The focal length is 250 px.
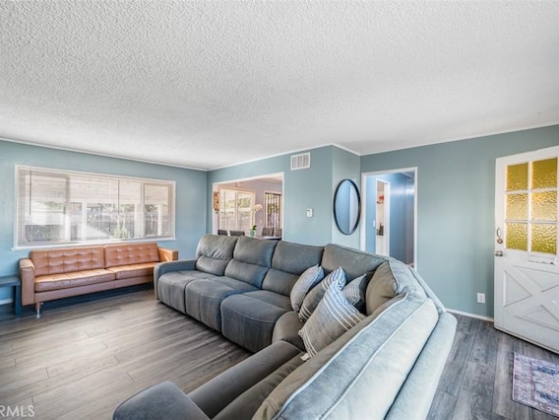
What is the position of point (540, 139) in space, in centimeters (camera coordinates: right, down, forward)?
(317, -85, 301)

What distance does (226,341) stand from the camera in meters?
2.66

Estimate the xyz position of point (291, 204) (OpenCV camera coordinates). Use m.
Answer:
(0.22, -0.10, 4.51)

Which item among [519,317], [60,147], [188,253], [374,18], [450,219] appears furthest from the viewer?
[188,253]

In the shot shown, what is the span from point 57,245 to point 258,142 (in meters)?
3.90

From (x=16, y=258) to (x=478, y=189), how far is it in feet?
22.6

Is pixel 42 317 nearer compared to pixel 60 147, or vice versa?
pixel 42 317

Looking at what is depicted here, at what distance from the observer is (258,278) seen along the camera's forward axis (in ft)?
10.4

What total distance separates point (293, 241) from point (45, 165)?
4.35m

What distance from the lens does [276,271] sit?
3065mm

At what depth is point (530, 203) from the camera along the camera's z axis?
9.25ft

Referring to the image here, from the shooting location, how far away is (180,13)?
1.39 metres

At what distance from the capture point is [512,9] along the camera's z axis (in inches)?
53.0

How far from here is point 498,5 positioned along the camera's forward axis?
4.35 ft

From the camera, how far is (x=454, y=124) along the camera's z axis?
3.04 meters

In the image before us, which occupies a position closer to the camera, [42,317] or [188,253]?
[42,317]

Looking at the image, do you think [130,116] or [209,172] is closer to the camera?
[130,116]

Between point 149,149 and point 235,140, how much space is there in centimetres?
171

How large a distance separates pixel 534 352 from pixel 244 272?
127 inches

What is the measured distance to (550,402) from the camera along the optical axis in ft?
6.07

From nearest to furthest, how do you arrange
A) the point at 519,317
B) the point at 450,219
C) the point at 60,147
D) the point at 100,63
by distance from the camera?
the point at 100,63, the point at 519,317, the point at 450,219, the point at 60,147

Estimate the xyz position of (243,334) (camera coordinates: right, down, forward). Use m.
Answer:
(-0.35, 1.21, 2.42)

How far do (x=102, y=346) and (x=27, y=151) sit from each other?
139 inches
